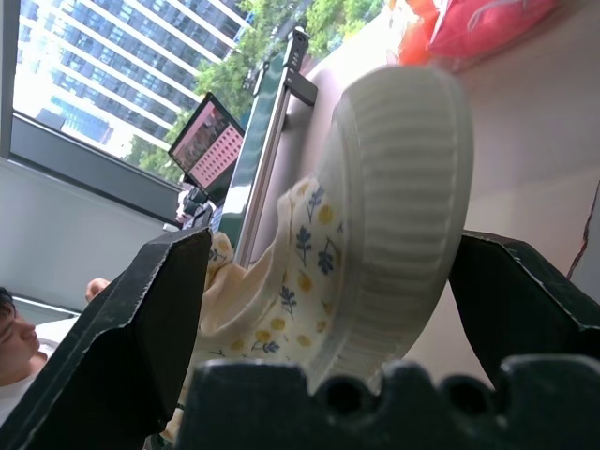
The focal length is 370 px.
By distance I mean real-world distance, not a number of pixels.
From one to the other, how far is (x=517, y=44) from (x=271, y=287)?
27.3 centimetres

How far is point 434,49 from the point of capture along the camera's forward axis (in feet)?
0.887

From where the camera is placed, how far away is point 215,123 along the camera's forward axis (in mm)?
878

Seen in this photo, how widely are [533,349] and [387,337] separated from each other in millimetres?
35

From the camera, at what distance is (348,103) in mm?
87

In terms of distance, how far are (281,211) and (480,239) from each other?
5.5cm

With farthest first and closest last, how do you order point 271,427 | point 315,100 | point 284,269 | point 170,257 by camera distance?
point 315,100 → point 284,269 → point 170,257 → point 271,427

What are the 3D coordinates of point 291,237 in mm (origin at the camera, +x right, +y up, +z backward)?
(-2, -3, -105)

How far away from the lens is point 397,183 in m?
0.078

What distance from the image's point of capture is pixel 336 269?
0.298 ft

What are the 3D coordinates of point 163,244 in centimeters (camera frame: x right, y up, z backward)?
(-2.7, -0.4, -7.6)

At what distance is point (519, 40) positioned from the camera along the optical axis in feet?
0.873

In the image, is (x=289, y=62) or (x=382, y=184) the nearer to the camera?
(x=382, y=184)

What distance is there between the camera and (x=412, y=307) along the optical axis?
86mm

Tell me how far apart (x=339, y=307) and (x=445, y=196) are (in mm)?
37

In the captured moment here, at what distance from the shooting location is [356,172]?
0.082m

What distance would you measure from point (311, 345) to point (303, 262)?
2.5cm

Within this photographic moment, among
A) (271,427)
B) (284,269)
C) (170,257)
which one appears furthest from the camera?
(284,269)

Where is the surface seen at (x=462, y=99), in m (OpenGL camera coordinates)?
(0.035, 0.026, -0.077)

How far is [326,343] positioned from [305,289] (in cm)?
1.6

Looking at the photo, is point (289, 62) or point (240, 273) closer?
point (240, 273)

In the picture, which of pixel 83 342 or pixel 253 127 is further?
pixel 253 127

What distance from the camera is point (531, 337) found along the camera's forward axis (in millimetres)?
66
